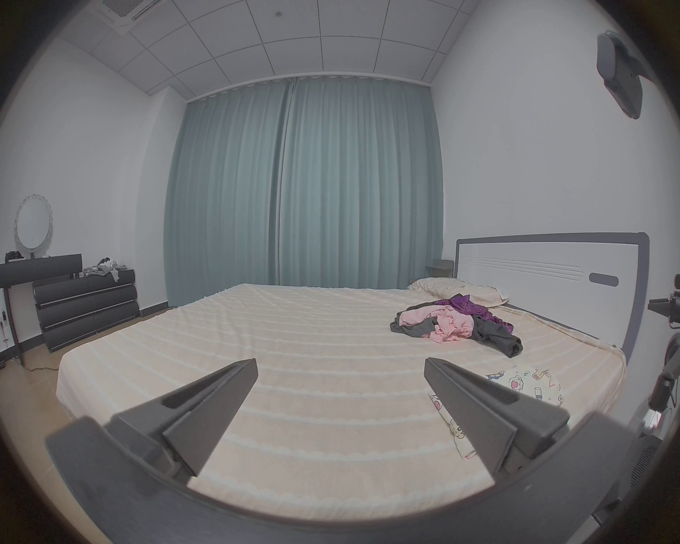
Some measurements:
Judge whether pixel (222, 139) lies more than 0.8 meters away from the camera. Write 1 for yes and 0 for no.
Answer:
1
Relative to the camera, is pixel (347, 349) nearer than pixel (218, 273)? Write 1 for yes and 0 for no.
Answer:
1
How far is pixel (402, 174) from where the picture was taken? Reply in plain English.
Answer:
From the lens, pixel (402, 174) is about 1.73 meters away.
Please compute the straight-line distance between pixel (306, 123) and pixel (191, 192). Reply in plain English.
Answer:
The 3D distance between pixel (306, 123) and pixel (191, 192) comes to 1.55 meters.
What is the true 3D distance from pixel (218, 273) to pixel (222, 139)? Reply in plain English.
Answer:
Straight-line distance, pixel (218, 273) to pixel (222, 139): 1.58 meters.
I want to know how far pixel (191, 192) is from the camera. Reply in plain English.
Answer:
Pixel (191, 192) appears at a camera distance of 1.70 meters.
I'm wondering how far pixel (402, 174) is from pixel (419, 156). Reply in plain English.
Answer:
The real-world distance between pixel (419, 156) and pixel (402, 174) is approximately 0.33 meters.
